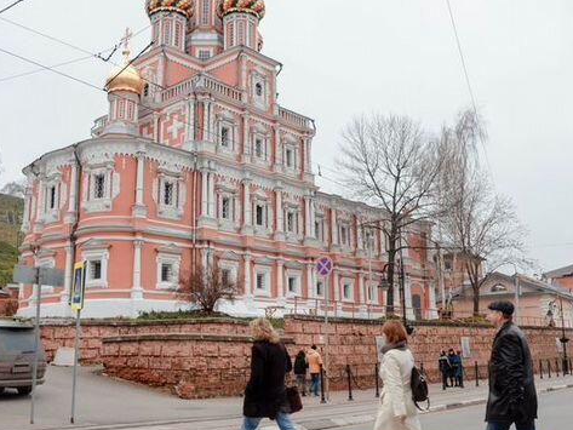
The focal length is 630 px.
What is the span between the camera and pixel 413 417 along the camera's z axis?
6307 mm

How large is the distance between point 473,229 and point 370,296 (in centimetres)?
1773

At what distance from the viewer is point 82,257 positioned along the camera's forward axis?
126ft

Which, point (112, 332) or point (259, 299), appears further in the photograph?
point (259, 299)

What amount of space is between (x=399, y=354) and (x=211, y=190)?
3649cm

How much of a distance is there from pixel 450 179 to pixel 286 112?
60.3ft

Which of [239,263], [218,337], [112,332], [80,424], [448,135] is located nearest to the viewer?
[80,424]

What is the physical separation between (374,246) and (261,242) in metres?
14.5

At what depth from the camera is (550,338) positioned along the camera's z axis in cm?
4630

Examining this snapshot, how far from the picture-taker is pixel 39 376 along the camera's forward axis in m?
17.6

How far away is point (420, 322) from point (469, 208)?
378 inches

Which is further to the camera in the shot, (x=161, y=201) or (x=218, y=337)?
(x=161, y=201)

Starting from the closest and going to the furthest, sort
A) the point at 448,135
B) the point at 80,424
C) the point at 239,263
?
the point at 80,424 < the point at 448,135 < the point at 239,263

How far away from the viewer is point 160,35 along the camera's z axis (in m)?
49.9

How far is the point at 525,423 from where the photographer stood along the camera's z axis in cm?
580

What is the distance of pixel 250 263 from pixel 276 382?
119ft

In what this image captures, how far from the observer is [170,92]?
45.8 meters

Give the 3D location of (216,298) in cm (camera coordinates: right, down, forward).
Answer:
(-319, 382, 2903)

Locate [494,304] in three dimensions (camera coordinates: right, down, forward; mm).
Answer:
(2148, 926, 6332)

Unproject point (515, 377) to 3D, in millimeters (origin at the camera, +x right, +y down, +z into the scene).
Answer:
(2192, 1556, 5874)

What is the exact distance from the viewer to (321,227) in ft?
169

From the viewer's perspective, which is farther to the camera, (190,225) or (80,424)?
(190,225)

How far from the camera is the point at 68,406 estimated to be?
15.9m
